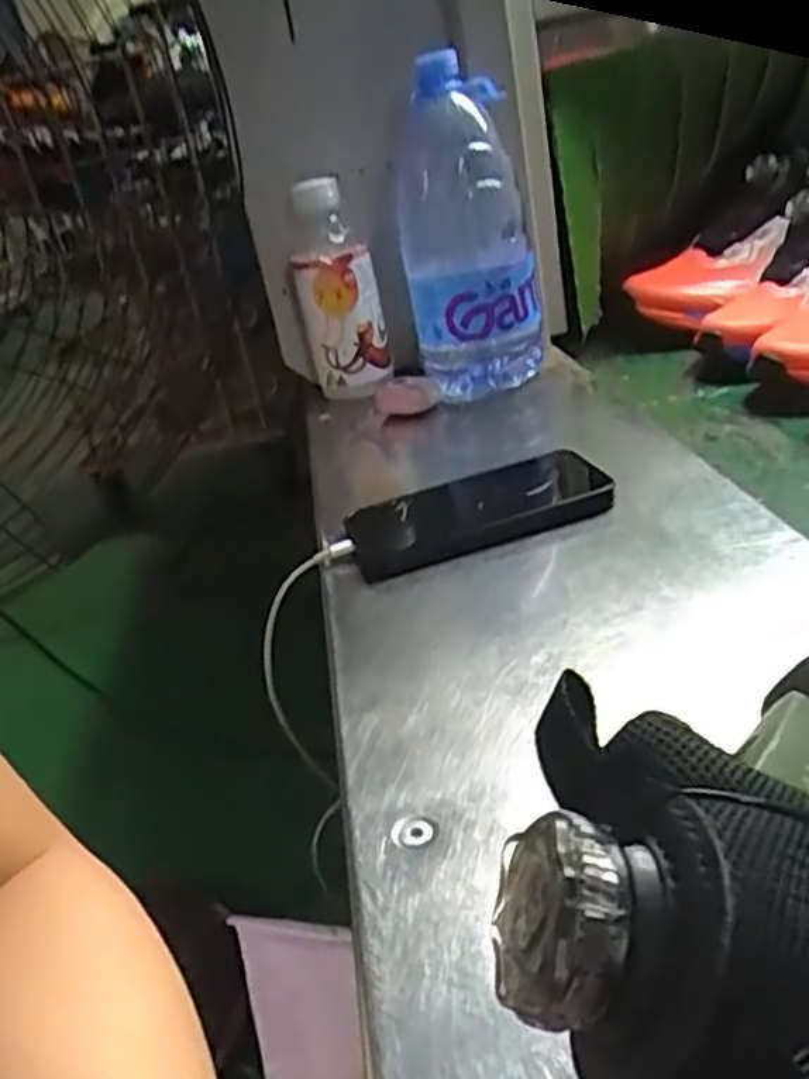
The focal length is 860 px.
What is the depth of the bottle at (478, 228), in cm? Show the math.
Opposite edges: (429, 51), (494, 393)
True span ≈ 26.3 cm
Apparent span = sqrt((494 - 429)^2 + (393 - 51)^2) = 348 px
Depth = focal length * true span / apparent span = 860 * 26.3 / 348 = 65.0 cm
